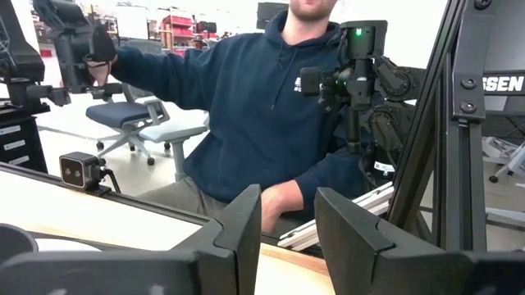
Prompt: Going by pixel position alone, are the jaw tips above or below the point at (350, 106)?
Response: Below

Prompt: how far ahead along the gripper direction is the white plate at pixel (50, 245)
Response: 13.1 cm

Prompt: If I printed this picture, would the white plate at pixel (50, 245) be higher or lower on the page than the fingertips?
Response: Lower

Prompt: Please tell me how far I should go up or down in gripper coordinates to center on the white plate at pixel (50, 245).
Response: Down: 13.5 cm

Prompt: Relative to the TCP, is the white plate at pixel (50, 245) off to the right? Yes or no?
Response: No

